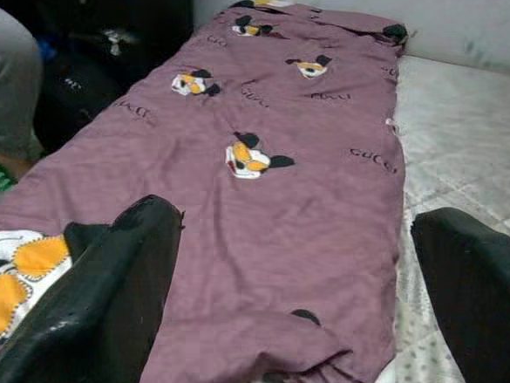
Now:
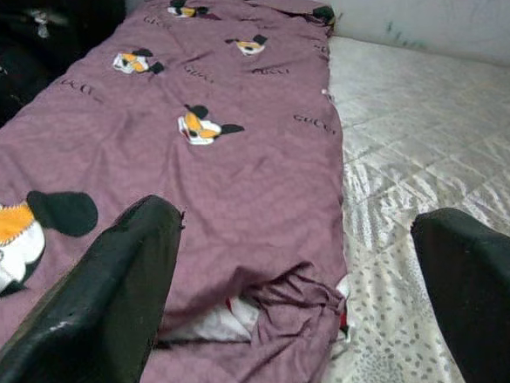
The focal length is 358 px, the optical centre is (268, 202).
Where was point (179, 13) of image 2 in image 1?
[242, 32]
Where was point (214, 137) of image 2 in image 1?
[261, 170]
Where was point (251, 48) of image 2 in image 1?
[312, 70]
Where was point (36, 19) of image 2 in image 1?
[109, 38]
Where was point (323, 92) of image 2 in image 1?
[387, 122]
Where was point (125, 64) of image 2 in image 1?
[183, 85]
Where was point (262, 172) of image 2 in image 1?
[309, 216]
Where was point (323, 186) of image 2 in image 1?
[376, 239]
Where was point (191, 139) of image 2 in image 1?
[237, 171]
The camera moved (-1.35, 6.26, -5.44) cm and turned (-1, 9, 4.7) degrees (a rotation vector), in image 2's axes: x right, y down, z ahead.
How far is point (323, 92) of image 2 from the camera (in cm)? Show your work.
Same point in image 1: (387, 122)
Lens distortion: small
With the camera's turn undone = (387, 122) rotated by (1, -9, -4.7) degrees = (321, 112)
Parallax in y = 112 − 92 = 20 px
Pixels from centre = 112 − 202 = -90 px
Depth = (focal length × move down − pixels from centre × move ahead) / parallax = (358 × 6.26 − (-90) × (-5.44)) / 20 = (2241.08 − 489.6) / 20 = 1751.48 / 20 = 87.6 cm
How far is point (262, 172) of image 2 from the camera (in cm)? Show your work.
Same point in image 1: (309, 216)
Lens distortion: small
With the camera's turn undone = (309, 216) rotated by (1, -9, -4.7) degrees = (253, 209)
Parallax in y = 209 − 172 = 37 px
Pixels from centre = 209 − 202 = 7 px
Depth = (focal length × move down − pixels from centre × move ahead) / parallax = (358 × 6.26 − 7 × (-5.44)) / 37 = (2241.08 − (-38.08)) / 37 = 2279.16 / 37 = 61.6 cm
